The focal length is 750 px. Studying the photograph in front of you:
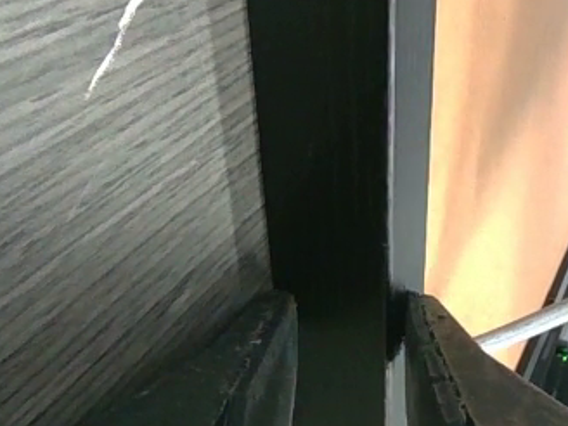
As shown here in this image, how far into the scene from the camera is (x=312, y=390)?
0.513 ft

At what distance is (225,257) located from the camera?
0.431 ft

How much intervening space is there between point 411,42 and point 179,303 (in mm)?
57

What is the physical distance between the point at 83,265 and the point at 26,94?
2.5cm

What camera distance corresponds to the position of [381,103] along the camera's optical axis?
120 millimetres

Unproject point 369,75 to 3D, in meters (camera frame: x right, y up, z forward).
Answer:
(0.014, 0.022, 0.119)

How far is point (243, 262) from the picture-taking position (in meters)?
0.14

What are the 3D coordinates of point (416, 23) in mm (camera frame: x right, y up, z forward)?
(22, 32, 123)

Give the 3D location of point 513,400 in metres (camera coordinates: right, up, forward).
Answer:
(0.027, -0.022, 0.085)

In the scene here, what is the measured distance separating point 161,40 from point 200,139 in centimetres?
1.8

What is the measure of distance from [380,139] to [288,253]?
0.03 metres

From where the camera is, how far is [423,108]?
137 millimetres

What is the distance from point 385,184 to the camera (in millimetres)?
127

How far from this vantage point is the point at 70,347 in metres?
0.10

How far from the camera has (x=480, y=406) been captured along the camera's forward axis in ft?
0.27

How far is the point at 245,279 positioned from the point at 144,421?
59 mm

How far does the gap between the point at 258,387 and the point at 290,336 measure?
0.105ft

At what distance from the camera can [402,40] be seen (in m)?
0.12
